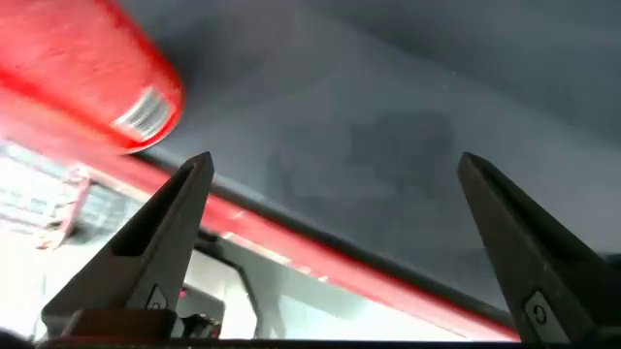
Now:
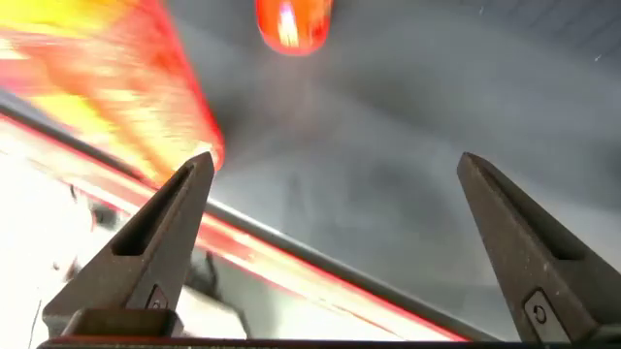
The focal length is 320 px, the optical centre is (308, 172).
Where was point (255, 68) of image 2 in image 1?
out of view
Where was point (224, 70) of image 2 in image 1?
out of view
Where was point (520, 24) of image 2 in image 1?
out of view
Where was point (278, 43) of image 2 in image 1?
out of view
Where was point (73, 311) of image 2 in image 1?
on the gripper
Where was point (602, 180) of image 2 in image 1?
out of view
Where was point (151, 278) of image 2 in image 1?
on the gripper
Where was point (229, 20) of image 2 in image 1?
out of view
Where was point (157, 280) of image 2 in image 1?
on the gripper
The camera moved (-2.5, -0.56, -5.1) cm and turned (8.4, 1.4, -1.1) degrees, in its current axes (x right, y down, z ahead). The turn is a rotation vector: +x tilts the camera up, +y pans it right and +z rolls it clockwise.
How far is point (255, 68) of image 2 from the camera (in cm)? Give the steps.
In image 1: out of view, so can't triangulate
Depth ≈ 28.7 cm
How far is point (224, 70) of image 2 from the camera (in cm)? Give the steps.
In image 1: out of view, so can't triangulate
Depth ≈ 28.5 cm
